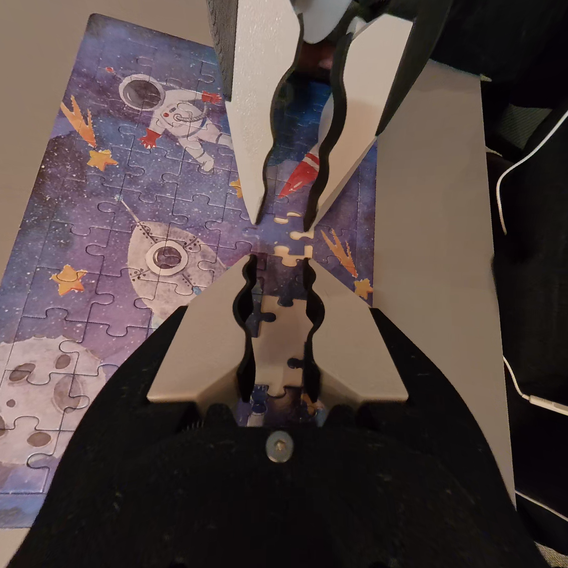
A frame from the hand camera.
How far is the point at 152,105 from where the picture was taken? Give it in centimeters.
The depth is 16.0 centimeters.
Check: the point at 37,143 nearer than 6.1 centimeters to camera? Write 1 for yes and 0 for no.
0
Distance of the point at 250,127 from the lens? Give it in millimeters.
Roughly 113 millimeters from the viewpoint.
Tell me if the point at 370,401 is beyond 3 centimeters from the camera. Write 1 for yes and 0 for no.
1
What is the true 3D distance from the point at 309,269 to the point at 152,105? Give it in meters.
Around 0.155 meters, point to point.
